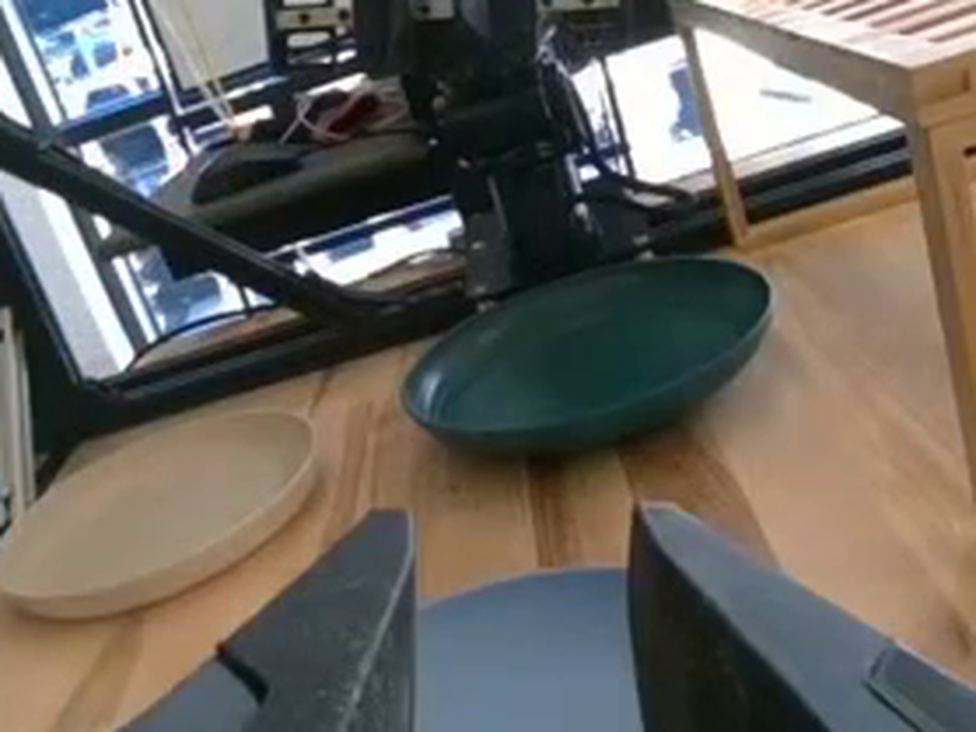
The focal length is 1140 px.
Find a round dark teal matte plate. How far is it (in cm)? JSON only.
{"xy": [578, 369], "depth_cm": 62.2}
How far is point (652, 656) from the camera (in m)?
0.095
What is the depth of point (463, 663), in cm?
42.2
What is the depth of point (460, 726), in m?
0.390
